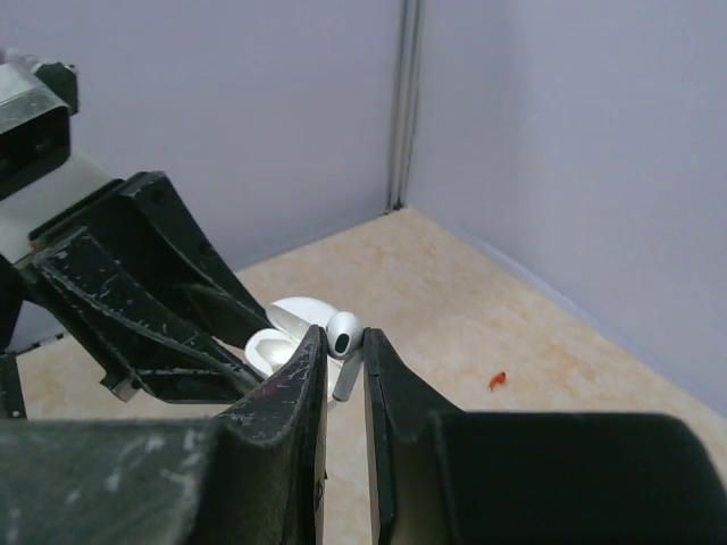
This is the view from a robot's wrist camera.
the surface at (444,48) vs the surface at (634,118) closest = The surface at (634,118)
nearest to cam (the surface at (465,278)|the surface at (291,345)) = The surface at (291,345)
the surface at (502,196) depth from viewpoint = 29.6 inches
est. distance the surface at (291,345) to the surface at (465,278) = 23.1 inches
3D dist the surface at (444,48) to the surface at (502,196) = 10.5 inches
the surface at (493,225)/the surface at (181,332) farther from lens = The surface at (493,225)
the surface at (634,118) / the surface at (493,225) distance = 11.4 inches
